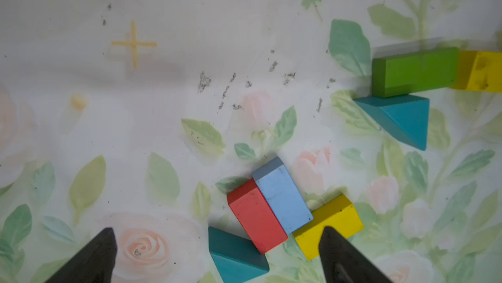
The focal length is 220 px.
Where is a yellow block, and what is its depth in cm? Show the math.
Pixel: (336, 215)
Edge pixels: (297, 244), (355, 209)
Apparent size = √((355 − 297)² + (244 − 209)²) = 68 px
True size ≈ 6.0 cm
Depth = focal length × true size ÷ apparent size = 220 × 6.0 ÷ 68 = 19.4 cm
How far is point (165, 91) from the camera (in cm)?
18.1
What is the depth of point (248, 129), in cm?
19.3
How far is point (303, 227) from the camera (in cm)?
20.6
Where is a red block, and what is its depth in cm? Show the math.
Pixel: (250, 208)
Edge pixels: (238, 188), (274, 247)
Apparent size = √((274 − 238)² + (247 − 188)²) = 69 px
True size ≈ 6.2 cm
Depth = focal length × true size ÷ apparent size = 220 × 6.2 ÷ 69 = 19.8 cm
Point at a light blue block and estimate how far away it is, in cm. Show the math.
Pixel: (272, 177)
Edge pixels: (264, 164), (301, 226)
Apparent size = √((301 − 264)² + (226 − 164)²) = 72 px
True size ≈ 6.3 cm
Depth = focal length × true size ÷ apparent size = 220 × 6.3 ÷ 72 = 19.2 cm
